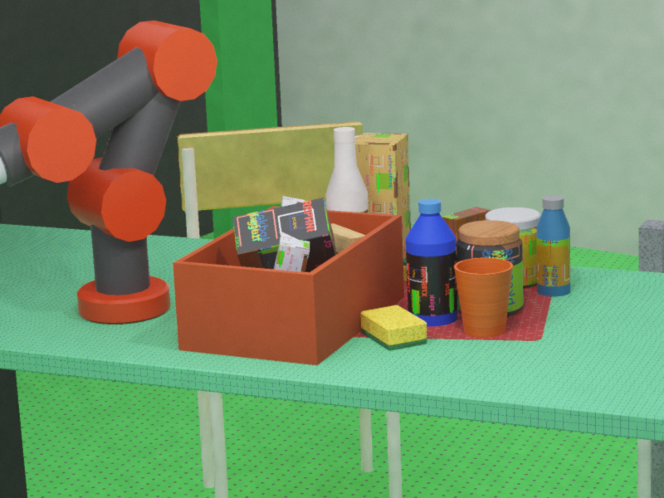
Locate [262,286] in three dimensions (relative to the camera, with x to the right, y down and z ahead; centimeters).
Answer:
(-8.8, 4.8, 230.0)

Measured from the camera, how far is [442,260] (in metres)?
2.408

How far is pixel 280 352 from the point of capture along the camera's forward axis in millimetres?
2315

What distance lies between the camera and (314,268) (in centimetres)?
240.0

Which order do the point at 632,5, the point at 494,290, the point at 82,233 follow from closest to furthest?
the point at 494,290
the point at 82,233
the point at 632,5

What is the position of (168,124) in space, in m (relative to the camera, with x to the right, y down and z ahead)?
(-0.226, -0.171, 2.493)

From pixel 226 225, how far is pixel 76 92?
9.818ft

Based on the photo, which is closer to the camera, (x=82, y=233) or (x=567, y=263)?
(x=567, y=263)

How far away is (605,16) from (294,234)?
3.682 meters

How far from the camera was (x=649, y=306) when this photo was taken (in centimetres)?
247.6

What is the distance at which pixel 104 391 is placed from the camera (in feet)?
16.242

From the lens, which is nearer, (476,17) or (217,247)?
(217,247)

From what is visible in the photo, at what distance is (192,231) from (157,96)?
5.396ft

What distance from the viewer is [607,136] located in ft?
19.535

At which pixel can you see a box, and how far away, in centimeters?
(290, 222), 237.9 centimeters

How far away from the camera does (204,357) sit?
2.349 meters

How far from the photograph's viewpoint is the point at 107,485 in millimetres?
4322

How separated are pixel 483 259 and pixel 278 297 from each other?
0.298m
